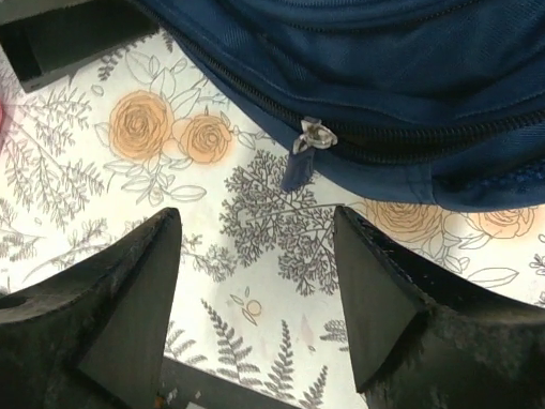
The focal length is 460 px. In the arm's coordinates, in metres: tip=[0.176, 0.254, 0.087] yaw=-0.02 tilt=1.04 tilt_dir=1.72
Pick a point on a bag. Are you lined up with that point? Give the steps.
Bag: pixel (464, 29)
Spot straight below the gripper: (305, 223)
Gap right in the picture ≈ 0.066 m
Gap up in the picture ≈ 0.058 m
Picture right, in the arm's axes = (cos(yaw), sin(yaw)) = (cos(-0.02), sin(-0.02)) = (1.000, -0.020)
Picture up, in the arm's axes = (-sin(yaw), cos(yaw)) = (0.020, 1.000)
Move = gap right × picture right + gap up × picture up = 0.066 × (1.000, -0.020) + 0.058 × (0.020, 1.000) = (0.067, 0.057) m
Target = tip + move = (0.176, 0.254) + (0.067, 0.057) = (0.243, 0.311) m
Length of the move = √(0.067² + 0.057²) = 0.088 m
Lined up (within 0.02 m)? 0.088 ≥ 0.02, so no
